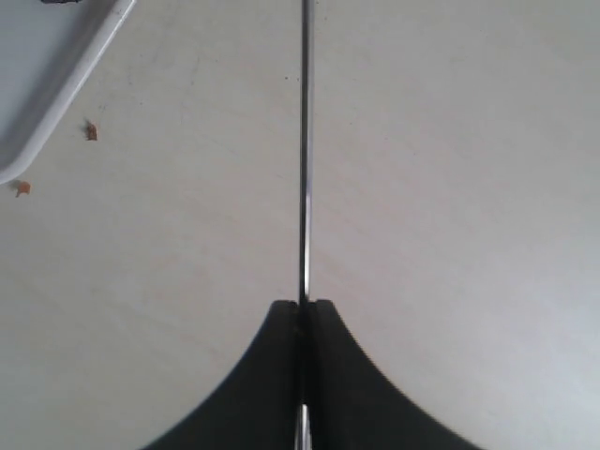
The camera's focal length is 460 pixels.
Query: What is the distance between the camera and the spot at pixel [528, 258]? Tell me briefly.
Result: 28.1 centimetres.
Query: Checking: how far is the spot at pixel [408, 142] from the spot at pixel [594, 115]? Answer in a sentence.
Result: I get 10.6 centimetres.
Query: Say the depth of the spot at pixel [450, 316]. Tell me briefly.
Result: 28.7 centimetres or so.
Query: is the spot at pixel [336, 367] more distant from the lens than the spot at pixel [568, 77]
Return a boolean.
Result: false
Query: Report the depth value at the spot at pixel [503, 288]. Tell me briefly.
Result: Maybe 28.5 centimetres.
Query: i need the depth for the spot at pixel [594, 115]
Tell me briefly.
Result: 26.1 centimetres or so.
